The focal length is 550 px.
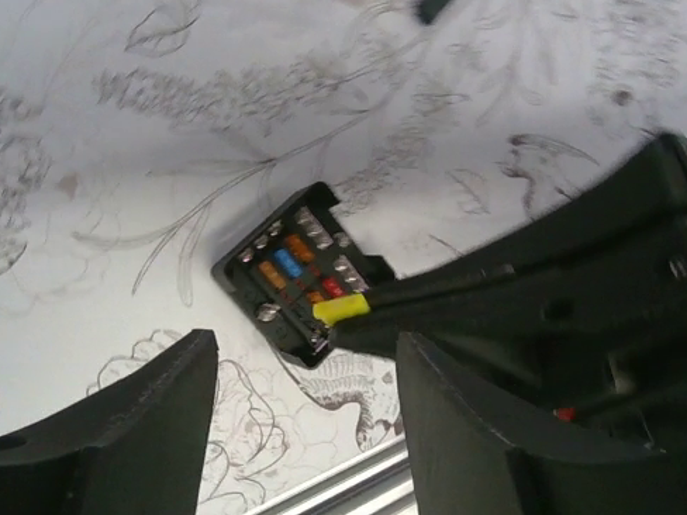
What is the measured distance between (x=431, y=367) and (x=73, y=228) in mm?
263

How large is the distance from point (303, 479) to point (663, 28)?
0.548 m

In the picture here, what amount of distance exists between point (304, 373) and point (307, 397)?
1.6 centimetres

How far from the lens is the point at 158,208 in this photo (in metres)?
0.329

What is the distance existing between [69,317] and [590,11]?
508mm

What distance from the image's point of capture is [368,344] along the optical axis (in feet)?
0.667

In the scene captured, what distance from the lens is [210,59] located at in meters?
0.349

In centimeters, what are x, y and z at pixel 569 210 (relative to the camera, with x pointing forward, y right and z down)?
(18.5, 7.4, -1.5)

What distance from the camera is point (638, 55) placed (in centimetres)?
54.7

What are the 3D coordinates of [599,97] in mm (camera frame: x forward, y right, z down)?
(517, 232, -145)

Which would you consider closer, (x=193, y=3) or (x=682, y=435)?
(x=682, y=435)

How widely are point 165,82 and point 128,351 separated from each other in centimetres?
16.5

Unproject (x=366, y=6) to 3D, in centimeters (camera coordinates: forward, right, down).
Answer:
(40.6, 1.6, -18.2)

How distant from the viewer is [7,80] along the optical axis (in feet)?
0.967

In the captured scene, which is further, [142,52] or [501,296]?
[142,52]

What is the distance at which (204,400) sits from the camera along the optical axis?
0.133 m

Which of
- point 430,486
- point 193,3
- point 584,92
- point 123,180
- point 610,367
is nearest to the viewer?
point 430,486

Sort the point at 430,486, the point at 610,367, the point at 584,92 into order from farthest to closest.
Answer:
1. the point at 584,92
2. the point at 610,367
3. the point at 430,486

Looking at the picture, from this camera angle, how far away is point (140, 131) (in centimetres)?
32.6

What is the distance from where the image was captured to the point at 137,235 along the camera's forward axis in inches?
12.67

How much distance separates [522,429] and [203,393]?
79 mm

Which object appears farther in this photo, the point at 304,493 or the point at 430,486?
the point at 304,493

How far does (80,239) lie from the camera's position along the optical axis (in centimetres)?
30.7
